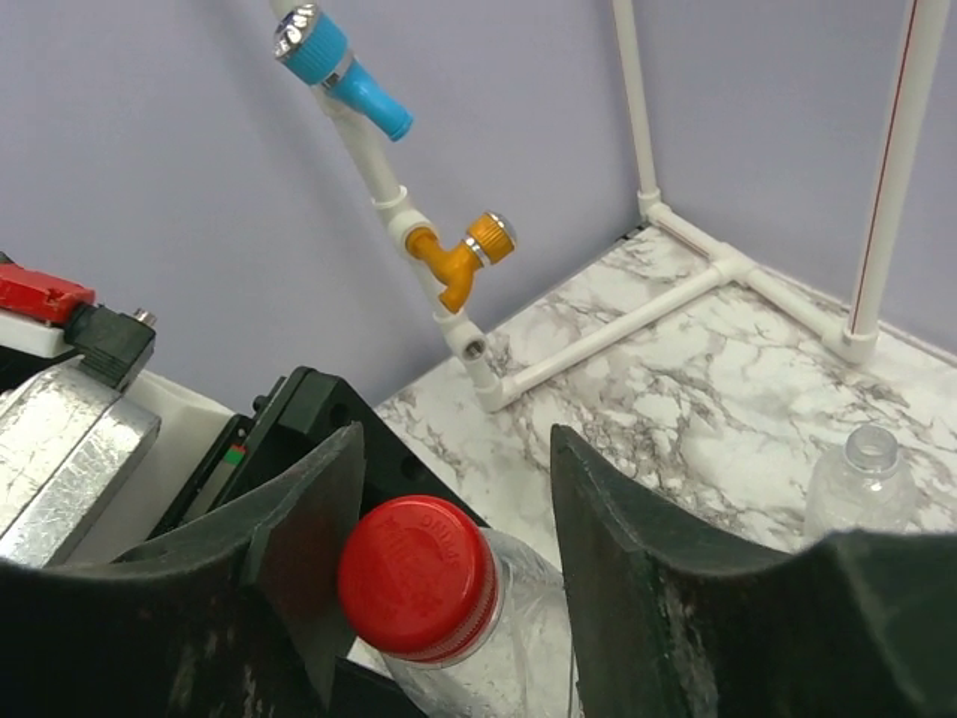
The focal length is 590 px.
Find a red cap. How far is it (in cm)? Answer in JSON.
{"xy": [416, 567], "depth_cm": 11.0}
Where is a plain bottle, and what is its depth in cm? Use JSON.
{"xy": [862, 486], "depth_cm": 38.4}
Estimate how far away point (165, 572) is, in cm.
6.4
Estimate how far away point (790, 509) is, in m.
0.560
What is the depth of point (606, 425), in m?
0.687
